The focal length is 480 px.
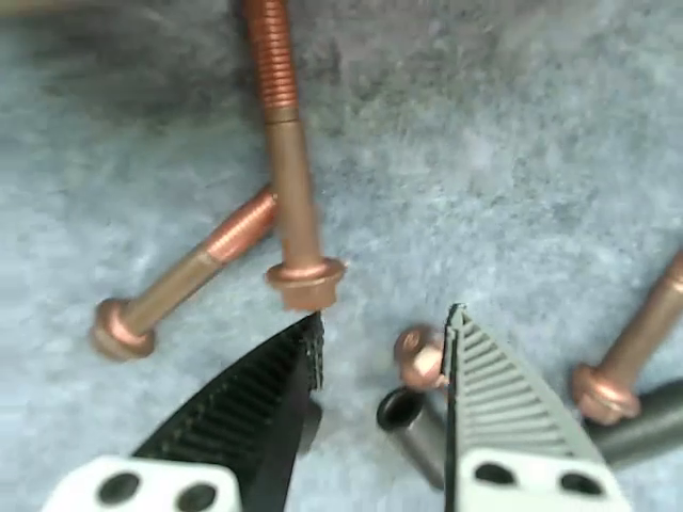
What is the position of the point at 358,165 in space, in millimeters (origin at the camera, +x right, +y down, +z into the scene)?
(4, -23, 123)

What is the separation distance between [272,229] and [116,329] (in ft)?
0.172

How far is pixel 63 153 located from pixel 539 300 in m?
0.136

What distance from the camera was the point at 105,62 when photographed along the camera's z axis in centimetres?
11.5

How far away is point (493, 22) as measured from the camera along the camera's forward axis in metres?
0.106

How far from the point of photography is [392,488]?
0.182 m

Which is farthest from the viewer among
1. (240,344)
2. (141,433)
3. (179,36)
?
(141,433)

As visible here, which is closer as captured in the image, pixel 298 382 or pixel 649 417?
pixel 298 382

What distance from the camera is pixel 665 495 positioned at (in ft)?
0.575

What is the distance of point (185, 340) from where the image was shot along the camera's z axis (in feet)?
0.507

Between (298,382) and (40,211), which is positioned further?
(40,211)

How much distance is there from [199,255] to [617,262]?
11.4 centimetres

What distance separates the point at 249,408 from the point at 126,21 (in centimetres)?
9.1

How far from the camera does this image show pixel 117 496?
2.92 inches

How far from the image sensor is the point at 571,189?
123 millimetres

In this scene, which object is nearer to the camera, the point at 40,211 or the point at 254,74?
the point at 254,74

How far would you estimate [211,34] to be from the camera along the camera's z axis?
11.1 cm

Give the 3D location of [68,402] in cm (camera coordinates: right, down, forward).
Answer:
(-9.6, 5.1, 17.0)

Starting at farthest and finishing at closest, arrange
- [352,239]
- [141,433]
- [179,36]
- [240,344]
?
[141,433] → [240,344] → [352,239] → [179,36]

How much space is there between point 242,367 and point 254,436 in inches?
0.81

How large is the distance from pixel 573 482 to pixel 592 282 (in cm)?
7.4

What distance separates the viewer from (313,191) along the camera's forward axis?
0.402 ft

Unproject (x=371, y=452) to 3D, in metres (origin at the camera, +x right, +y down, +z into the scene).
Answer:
(0.011, 0.070, 0.174)
